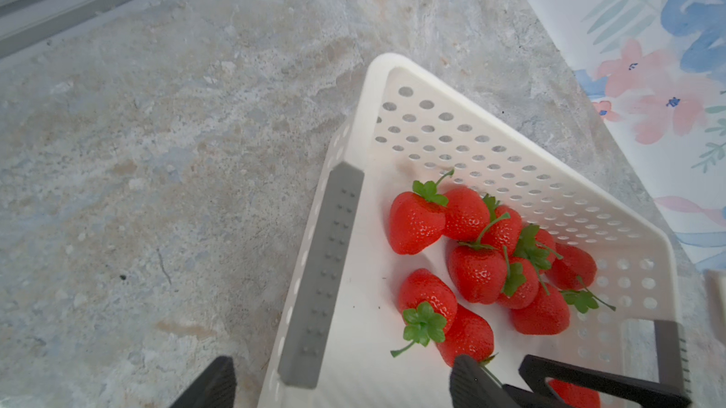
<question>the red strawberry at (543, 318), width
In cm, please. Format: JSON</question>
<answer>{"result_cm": 4.1}</answer>
